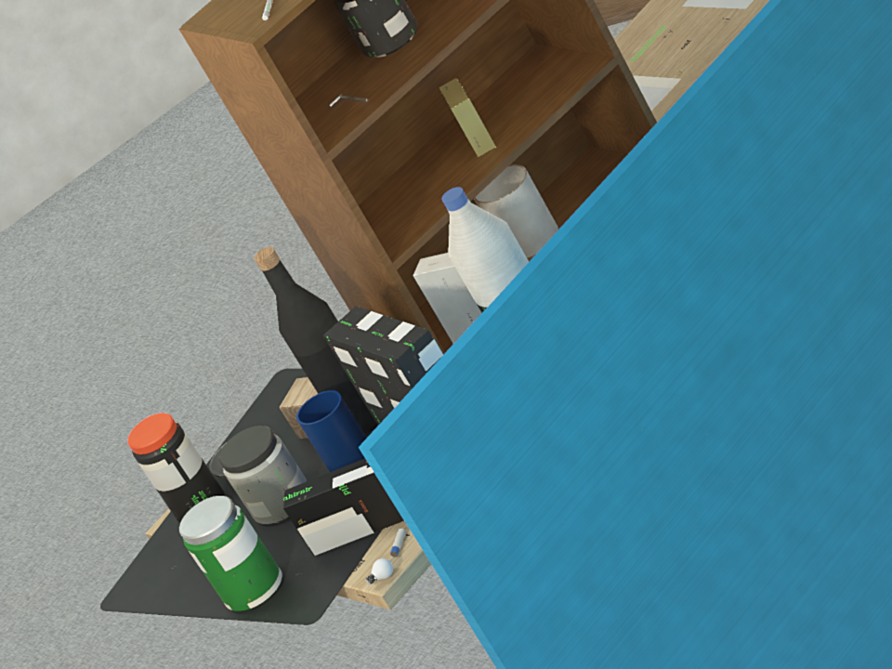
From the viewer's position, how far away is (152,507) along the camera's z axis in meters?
6.220

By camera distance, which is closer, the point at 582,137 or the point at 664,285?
the point at 664,285

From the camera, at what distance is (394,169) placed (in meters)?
4.358

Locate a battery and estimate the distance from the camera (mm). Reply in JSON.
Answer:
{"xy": [398, 543], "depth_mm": 3998}

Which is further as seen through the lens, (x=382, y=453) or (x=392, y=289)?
(x=392, y=289)

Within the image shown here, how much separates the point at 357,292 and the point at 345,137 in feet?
0.957

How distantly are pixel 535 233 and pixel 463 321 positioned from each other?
0.262 meters

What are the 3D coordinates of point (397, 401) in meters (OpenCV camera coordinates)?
(-0.064, 0.088, 4.047)

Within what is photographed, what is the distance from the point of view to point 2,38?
7397 mm

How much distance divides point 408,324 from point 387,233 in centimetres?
26.1

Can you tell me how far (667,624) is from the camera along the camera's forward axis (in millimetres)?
4010

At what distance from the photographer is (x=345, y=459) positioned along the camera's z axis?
163.46 inches

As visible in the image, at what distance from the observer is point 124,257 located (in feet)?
23.422

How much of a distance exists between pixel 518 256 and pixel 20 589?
2.445 meters

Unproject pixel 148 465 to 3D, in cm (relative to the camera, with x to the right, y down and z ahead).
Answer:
(-40.7, 18.0, 421.4)

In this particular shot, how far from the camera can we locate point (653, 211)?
391.0cm

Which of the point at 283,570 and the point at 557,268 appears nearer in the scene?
the point at 557,268

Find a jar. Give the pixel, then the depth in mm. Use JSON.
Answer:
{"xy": [172, 464], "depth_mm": 4211}

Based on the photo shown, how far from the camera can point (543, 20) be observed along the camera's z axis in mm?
4404
